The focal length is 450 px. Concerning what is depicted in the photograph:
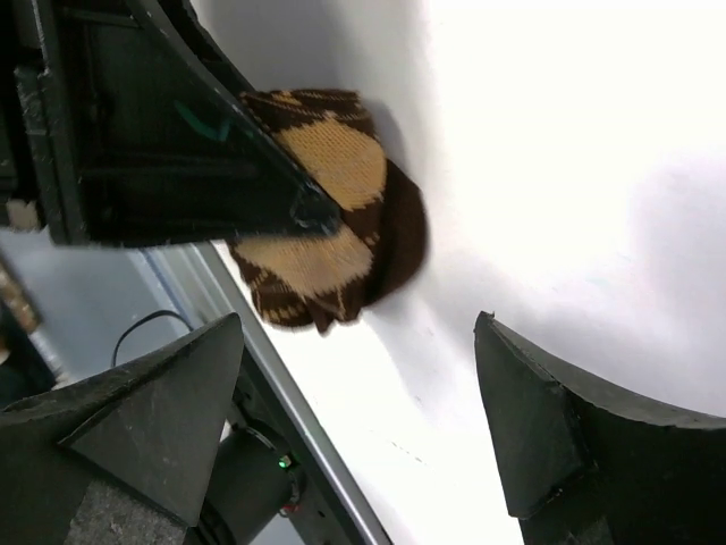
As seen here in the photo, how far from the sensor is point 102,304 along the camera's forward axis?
423 millimetres

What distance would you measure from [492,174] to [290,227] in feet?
0.234

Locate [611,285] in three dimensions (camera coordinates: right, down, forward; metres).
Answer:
(0.078, 0.005, 0.145)

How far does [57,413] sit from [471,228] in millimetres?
135

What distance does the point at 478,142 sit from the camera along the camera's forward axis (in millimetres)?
151

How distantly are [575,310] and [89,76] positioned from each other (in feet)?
0.541

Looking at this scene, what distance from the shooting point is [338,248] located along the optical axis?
0.162 m

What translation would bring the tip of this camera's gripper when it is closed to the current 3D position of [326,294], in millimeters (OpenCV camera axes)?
(-12, -9, 22)

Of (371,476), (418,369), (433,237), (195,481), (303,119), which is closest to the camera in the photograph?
(195,481)

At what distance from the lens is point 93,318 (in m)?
0.456

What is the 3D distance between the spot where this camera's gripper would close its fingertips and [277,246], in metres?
0.040

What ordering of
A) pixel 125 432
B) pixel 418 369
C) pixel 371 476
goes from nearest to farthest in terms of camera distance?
pixel 125 432
pixel 418 369
pixel 371 476

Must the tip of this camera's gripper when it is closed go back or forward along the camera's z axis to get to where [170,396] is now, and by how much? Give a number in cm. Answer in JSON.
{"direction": "back", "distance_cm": 5.1}

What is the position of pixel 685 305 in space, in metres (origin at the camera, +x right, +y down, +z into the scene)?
(0.096, 0.011, 0.135)

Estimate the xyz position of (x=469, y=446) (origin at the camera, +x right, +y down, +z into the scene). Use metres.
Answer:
(0.047, 0.085, 0.215)

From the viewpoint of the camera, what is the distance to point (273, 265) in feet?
0.533

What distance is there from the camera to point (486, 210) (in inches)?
6.28

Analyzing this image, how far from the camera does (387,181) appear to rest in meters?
0.171

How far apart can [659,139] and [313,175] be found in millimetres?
102

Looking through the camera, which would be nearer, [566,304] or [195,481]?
[195,481]

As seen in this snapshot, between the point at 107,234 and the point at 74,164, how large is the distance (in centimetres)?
2.3

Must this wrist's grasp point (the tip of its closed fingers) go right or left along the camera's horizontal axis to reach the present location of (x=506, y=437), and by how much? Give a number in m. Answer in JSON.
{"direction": "right", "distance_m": 0.039}

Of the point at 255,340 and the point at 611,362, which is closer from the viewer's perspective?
the point at 611,362

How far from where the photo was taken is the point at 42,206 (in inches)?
4.87

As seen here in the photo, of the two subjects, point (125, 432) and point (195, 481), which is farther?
point (195, 481)

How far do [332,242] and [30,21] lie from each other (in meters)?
0.101

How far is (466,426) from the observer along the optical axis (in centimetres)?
21.1
